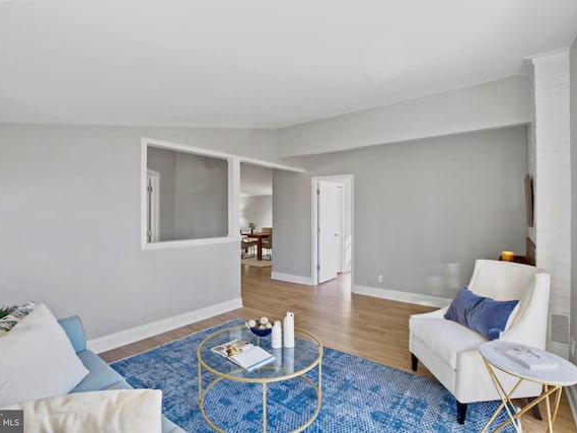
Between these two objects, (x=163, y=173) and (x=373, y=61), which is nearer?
(x=373, y=61)

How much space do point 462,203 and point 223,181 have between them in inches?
149

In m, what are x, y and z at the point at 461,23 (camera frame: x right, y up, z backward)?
(1.10, 1.23, -2.10)

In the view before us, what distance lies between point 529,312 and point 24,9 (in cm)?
332

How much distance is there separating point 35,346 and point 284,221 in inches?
193

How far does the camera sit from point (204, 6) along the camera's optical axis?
166 centimetres

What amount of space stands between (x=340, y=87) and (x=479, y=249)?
291 cm

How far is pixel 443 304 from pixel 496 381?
290 centimetres

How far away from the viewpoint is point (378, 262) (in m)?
5.22

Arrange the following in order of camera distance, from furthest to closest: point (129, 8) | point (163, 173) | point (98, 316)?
point (163, 173) → point (98, 316) → point (129, 8)

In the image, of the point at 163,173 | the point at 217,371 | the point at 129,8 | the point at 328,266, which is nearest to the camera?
the point at 129,8

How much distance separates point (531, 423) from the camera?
219 centimetres

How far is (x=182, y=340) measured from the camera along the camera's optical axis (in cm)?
336

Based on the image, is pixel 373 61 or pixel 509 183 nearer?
pixel 373 61

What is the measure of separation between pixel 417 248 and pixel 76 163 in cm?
443

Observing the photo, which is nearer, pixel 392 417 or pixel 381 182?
pixel 392 417

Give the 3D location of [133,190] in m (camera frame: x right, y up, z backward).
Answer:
(-1.62, 0.27, -3.31)

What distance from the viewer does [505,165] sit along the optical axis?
416cm

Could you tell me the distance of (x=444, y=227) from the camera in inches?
183

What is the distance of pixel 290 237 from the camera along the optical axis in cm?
624

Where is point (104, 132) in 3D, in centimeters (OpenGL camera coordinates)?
(-180, 82, -311)

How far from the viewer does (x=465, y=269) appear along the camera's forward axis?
4474mm

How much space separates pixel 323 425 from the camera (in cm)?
210
